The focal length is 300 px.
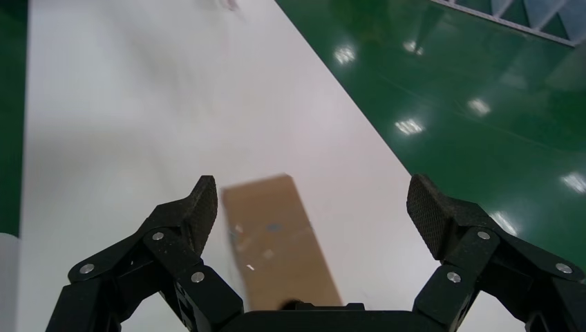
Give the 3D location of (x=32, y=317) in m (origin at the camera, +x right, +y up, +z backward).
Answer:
(-0.313, -0.177, -0.356)

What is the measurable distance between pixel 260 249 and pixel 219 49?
1.974 ft

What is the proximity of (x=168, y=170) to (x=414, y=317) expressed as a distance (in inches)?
18.75

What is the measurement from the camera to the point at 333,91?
2.047 ft

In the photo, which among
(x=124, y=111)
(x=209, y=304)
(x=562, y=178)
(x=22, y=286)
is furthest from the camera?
(x=562, y=178)

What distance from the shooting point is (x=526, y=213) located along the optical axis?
154.1 cm

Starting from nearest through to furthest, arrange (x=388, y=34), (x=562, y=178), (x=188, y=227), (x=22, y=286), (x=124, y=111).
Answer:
(x=188, y=227) → (x=22, y=286) → (x=124, y=111) → (x=562, y=178) → (x=388, y=34)

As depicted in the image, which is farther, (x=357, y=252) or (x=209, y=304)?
(x=357, y=252)

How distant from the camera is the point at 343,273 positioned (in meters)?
0.42

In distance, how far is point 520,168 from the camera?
1704 millimetres

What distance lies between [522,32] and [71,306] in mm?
3370

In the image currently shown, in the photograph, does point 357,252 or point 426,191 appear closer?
point 426,191

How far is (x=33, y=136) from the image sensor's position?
0.50 meters

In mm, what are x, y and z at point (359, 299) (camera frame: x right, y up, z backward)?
(86, -173, -398)

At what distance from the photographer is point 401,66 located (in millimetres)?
2136

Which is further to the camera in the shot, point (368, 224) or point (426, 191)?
point (368, 224)

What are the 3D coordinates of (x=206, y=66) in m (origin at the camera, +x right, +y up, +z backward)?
(-0.188, 0.219, -0.637)

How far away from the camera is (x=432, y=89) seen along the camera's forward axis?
2.02 meters

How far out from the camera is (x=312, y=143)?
0.54m

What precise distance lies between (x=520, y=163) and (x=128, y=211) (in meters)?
2.01

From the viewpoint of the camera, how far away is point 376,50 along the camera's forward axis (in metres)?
2.21

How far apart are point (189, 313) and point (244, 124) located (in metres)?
0.49

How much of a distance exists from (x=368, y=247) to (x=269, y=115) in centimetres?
29.6
